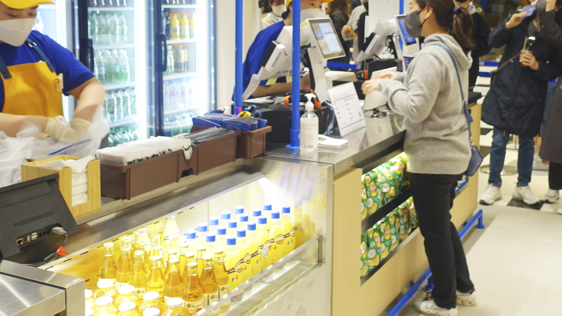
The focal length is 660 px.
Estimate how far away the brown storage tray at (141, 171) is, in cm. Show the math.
Opposite edges: (100, 181), (178, 171)
Actual size ≈ 25.9 cm
Size in pixels = √((178 − 100)² + (181 − 171)²) = 79 px
Distance = focal length × actual size ÷ size in pixels = 660 × 25.9 ÷ 79 = 216.4 cm
